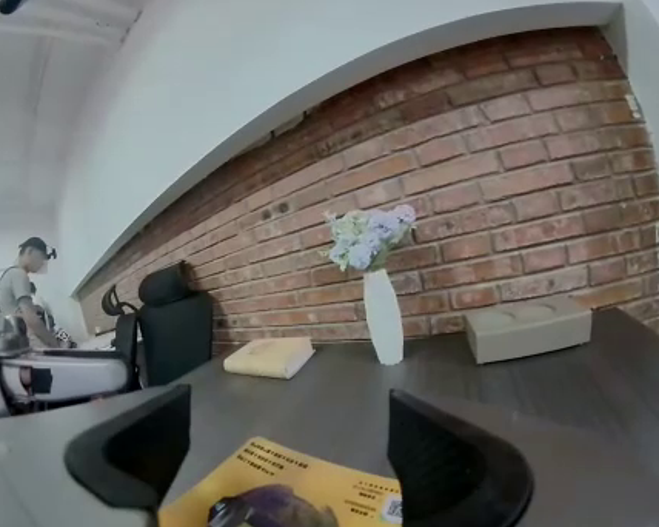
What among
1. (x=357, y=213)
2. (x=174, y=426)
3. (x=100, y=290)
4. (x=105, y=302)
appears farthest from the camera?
(x=100, y=290)

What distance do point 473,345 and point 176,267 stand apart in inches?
41.75

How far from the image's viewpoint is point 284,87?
0.494 metres

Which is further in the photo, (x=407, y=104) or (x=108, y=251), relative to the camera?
(x=108, y=251)

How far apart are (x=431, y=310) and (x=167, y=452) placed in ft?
2.044

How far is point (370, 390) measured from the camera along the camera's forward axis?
420 millimetres

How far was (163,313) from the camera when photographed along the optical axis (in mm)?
892

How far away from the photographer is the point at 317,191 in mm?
661

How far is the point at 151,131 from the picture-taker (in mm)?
721

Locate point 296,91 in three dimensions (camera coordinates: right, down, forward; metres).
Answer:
(-0.065, -0.416, 0.491)

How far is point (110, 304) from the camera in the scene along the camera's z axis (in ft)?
3.133

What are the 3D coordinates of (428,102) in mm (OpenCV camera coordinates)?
(259, -397, 513)

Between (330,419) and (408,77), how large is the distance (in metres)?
0.791

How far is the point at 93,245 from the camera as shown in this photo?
123.2 cm

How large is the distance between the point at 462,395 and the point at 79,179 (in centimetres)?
268.3

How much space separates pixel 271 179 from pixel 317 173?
0.537ft

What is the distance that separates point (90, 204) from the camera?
1.151 m

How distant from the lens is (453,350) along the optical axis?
1.600ft

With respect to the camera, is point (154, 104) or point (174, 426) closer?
point (174, 426)

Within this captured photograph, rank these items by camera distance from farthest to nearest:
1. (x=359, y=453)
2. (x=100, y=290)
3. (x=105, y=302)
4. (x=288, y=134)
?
(x=100, y=290) > (x=105, y=302) > (x=288, y=134) > (x=359, y=453)

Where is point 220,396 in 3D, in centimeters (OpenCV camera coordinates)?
(-25.6, 32.8, 47.1)

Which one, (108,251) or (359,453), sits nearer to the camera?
(359,453)

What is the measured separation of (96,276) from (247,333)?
2317mm
